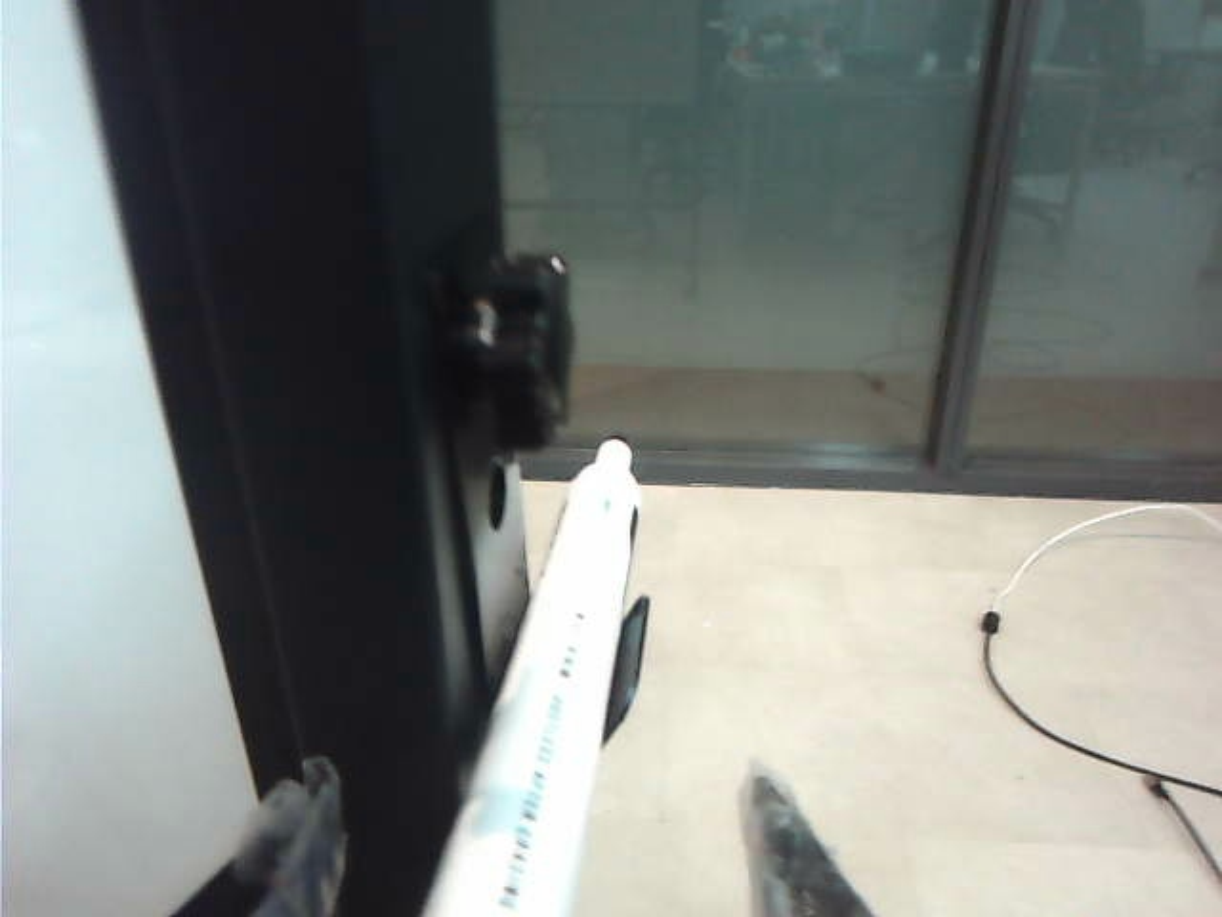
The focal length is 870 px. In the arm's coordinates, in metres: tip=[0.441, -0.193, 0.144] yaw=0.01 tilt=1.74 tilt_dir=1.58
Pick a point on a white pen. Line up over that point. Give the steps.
White pen: pixel (569, 679)
Where the gripper would land: (541, 823)
Gap right in the image: about 0.001 m
Gap up in the image: about 0.022 m
Image right, in the arm's axes = (cos(yaw), sin(yaw)) = (cos(0.01), sin(0.01)) = (1.000, 0.010)
Image up, in the arm's axes = (-sin(yaw), cos(yaw)) = (-0.010, 1.000)
Move = gap right * image right + gap up * image up = 0.001 * (1.000, 0.010) + 0.022 * (-0.010, 1.000) = (0.001, 0.022) m
New position = tip + move = (0.441, -0.193) + (0.001, 0.022) = (0.442, -0.171) m
Distance to move = sqrt(0.001^2 + 0.022^2) = 0.022 m
Already lined up (within 0.02 m)? 0.022 >= 0.02, so no
